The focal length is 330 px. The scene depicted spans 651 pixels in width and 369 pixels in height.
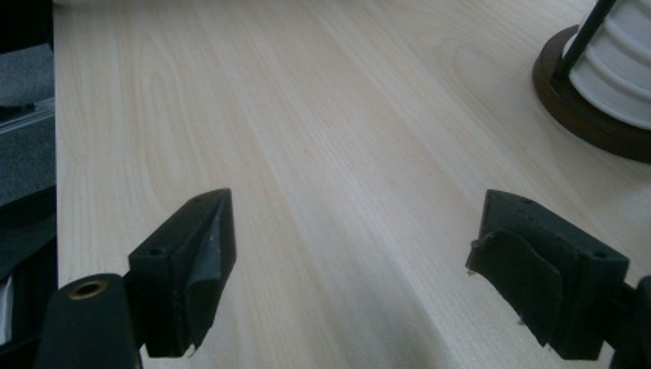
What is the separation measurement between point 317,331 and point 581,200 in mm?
140

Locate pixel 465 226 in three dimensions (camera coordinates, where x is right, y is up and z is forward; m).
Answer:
(0.066, -0.020, 0.157)

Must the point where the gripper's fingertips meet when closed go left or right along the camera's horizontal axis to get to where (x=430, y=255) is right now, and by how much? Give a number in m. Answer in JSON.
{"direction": "right", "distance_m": 0.039}

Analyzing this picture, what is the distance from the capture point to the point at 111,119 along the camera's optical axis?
207mm

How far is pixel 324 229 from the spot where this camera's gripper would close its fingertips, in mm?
51

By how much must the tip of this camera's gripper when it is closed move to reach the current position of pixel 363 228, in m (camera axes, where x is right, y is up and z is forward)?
(0.009, -0.014, 0.047)

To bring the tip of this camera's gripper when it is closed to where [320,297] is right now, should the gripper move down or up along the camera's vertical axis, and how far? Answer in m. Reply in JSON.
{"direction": "down", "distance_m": 0.042}

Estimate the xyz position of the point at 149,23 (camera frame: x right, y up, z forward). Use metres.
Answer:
(-0.138, 0.126, 0.260)

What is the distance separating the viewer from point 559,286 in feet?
0.220

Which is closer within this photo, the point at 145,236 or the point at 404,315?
the point at 404,315

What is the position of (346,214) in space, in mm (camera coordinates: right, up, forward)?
(10, -15, 164)

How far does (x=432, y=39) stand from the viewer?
23.4cm

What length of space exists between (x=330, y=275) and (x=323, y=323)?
2.0 centimetres

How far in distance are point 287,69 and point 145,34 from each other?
0.399 ft

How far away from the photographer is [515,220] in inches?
3.23

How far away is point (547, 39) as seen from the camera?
227 mm

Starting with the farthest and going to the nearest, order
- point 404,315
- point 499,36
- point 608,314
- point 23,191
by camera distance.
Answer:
point 23,191, point 499,36, point 404,315, point 608,314

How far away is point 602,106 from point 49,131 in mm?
1417

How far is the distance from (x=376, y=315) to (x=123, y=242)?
0.409 feet

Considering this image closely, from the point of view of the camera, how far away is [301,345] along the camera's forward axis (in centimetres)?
13.3

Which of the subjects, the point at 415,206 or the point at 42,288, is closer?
the point at 415,206

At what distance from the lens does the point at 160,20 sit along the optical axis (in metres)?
0.262

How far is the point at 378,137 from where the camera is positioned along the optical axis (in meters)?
0.189

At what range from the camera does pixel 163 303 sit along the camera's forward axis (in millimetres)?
65

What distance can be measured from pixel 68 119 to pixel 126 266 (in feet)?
0.388

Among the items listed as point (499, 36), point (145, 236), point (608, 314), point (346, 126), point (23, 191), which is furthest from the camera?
point (23, 191)

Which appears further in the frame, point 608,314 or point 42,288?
point 42,288
